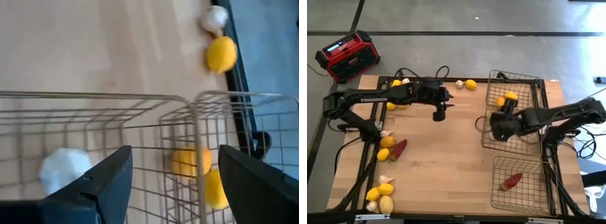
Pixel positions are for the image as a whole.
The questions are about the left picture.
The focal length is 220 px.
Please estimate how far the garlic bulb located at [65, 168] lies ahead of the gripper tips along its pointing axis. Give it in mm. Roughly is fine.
~111 millimeters
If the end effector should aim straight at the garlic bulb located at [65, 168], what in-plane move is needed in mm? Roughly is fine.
left 106 millimeters, down 78 millimeters
